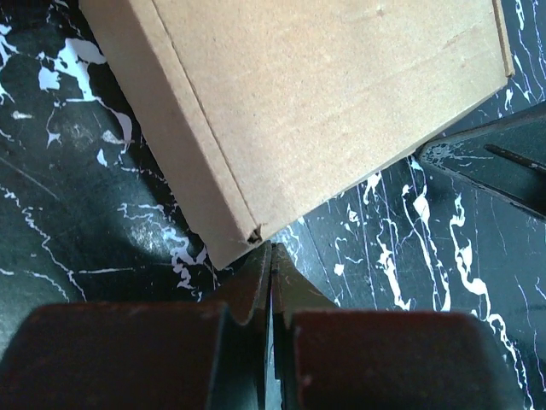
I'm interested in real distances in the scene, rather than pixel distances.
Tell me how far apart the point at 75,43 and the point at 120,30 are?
0.120 feet

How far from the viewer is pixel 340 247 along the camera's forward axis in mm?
178

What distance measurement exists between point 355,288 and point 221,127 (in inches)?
5.00

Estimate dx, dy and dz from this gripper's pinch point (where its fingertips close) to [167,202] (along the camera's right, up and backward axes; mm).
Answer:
(-41, 22, 17)

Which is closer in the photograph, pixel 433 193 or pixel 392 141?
pixel 392 141

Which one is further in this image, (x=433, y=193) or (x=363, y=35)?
(x=433, y=193)

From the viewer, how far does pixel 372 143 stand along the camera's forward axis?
0.12 meters

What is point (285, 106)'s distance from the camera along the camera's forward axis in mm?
102

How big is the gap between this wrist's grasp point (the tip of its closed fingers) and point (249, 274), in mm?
46

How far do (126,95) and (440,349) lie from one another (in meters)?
0.12

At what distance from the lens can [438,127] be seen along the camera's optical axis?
0.465ft

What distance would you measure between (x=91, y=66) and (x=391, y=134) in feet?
0.37

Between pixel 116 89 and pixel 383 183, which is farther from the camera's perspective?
pixel 383 183

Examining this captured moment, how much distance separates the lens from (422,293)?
0.21 metres

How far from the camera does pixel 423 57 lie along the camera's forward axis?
5.40 inches

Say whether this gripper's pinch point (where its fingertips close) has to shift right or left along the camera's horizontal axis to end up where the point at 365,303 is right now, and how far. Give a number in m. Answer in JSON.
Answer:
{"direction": "right", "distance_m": 0.053}

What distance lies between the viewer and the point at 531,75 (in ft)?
1.01

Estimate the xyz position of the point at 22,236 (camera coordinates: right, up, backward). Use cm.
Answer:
(-8.2, -0.9, -10.7)

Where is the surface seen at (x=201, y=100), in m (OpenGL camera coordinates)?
(-0.019, 0.029, -0.089)

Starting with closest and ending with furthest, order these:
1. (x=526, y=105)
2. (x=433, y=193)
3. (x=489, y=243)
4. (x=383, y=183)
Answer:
(x=383, y=183), (x=433, y=193), (x=489, y=243), (x=526, y=105)

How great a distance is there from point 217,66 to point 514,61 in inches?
12.49

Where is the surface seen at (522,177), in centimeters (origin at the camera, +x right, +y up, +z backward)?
(13.9, 1.7, -18.4)

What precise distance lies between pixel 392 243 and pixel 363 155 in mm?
98

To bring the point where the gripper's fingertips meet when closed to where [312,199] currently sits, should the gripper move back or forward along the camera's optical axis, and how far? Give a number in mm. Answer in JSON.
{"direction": "back", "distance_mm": 43}

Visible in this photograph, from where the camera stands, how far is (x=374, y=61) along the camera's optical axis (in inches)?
4.81

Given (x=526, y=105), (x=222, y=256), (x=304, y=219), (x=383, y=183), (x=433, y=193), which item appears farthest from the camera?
(x=526, y=105)

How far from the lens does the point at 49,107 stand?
0.11 metres
